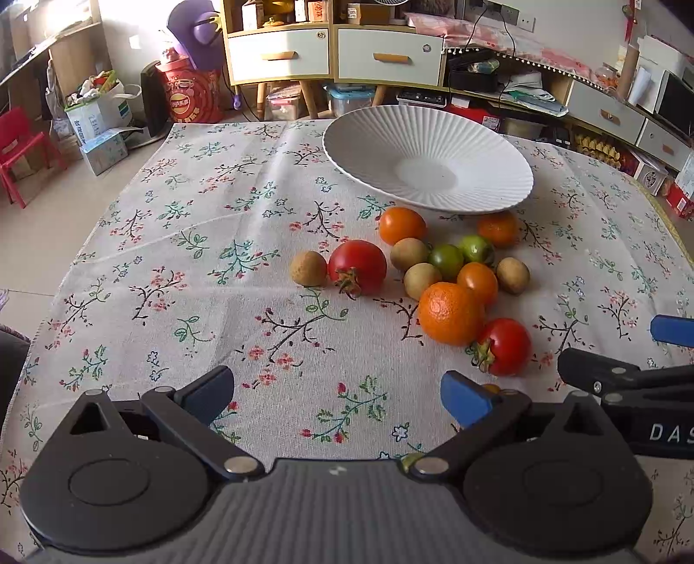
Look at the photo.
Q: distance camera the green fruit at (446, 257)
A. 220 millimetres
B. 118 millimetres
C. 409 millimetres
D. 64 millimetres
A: A
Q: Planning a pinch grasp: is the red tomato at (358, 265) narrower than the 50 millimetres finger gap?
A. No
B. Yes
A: B
